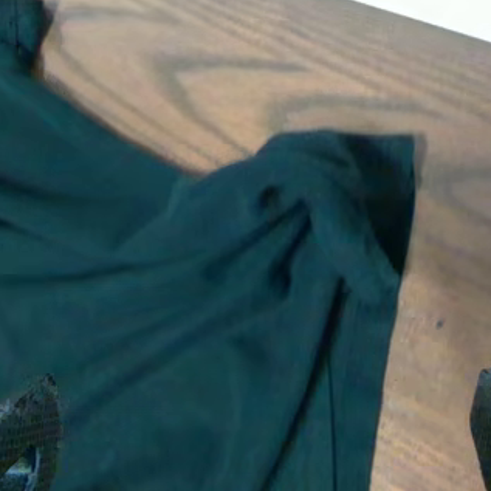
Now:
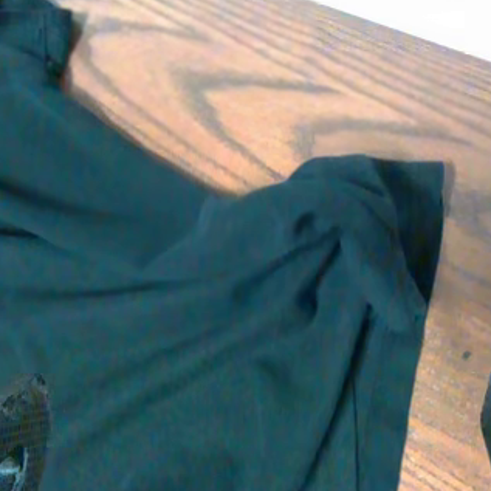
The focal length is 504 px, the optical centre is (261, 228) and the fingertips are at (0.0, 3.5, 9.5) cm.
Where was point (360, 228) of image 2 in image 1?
[326, 200]
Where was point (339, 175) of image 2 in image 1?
[305, 149]
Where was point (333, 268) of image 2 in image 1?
[305, 243]
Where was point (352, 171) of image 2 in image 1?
[318, 145]
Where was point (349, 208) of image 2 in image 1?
[313, 181]
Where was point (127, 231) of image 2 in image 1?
[100, 214]
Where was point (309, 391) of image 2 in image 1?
[283, 365]
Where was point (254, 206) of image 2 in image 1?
[221, 183]
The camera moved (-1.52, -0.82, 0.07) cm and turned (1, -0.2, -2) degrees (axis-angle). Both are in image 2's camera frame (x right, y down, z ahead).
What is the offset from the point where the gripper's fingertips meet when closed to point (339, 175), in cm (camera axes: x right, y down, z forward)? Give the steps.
Match in image 1: (305, 149)
Lens distortion: small
With the camera's turn undone = (305, 149) rotated by (-1, 0.2, 2) degrees = (309, 160)
Parallax in x = 309 - 339 = -30 px
Pixels from centre = 309 - 261 = 48 px
Depth = (focal length × move right - pixels from centre × move ahead) / parallax = (504 × (-1.52) - 48 × 0.07) / (-30) = (-766.08 - 3.36) / (-30) = -769.44 / (-30) = 25.6 cm
Right of the camera = (x - centre x) × depth / focal length = (339 - 261) × 25.6 / 504 = 4.0 cm
Down from the camera = (y - centre y) × depth / focal length = (175 - 228) × 25.6 / 504 = -2.7 cm
From the fingertips = (right, down, depth) - fingertips = (4.0, -2.7, 25.6) - (0.0, 3.5, 9.5) = (4.0, -6.2, 16.1) cm
If I closed now, would that point be between the fingertips? no
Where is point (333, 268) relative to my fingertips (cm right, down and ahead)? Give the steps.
Match in image 1: (305, 243)
Lens distortion: small
With the camera's turn undone = (305, 243) rotated by (-1, 0.2, 2) degrees = (306, 253)
Parallax in x = 306 - 333 = -27 px
Pixels from centre = 306 - 261 = 45 px
Depth = (focal length × move right - pixels from centre × move ahead) / parallax = (504 × (-1.52) - 45 × 0.07) / (-27) = (-766.08 - 3.15) / (-27) = -769.23 / (-27) = 28.5 cm
Right of the camera = (x - centre x) × depth / focal length = (333 - 261) × 28.5 / 504 = 4.1 cm
Down from the camera = (y - centre y) × depth / focal length = (268 - 228) × 28.5 / 504 = 2.3 cm
From the fingertips = (right, down, depth) - fingertips = (4.1, 2.3, 28.5) - (0.0, 3.5, 9.5) = (4.1, -1.2, 19.0) cm
If I closed now, would that point be between the fingertips? no
